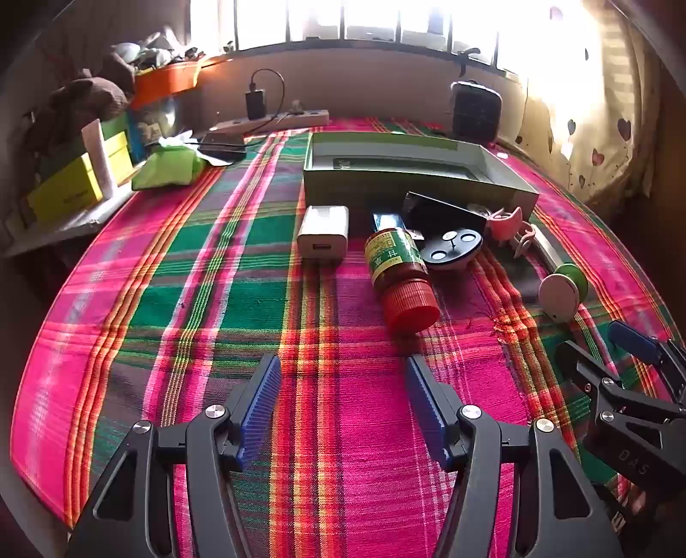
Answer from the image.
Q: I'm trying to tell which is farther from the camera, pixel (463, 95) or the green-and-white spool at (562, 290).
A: I'd go with pixel (463, 95).
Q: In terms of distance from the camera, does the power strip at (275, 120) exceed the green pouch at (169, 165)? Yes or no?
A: yes
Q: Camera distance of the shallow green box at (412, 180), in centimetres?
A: About 20.4 centimetres.
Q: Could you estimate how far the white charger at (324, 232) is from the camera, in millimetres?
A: 166 millimetres from the camera.
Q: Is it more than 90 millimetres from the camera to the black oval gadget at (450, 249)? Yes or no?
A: yes
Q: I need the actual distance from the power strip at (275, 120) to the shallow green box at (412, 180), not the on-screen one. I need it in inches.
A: 15.8 inches or so.
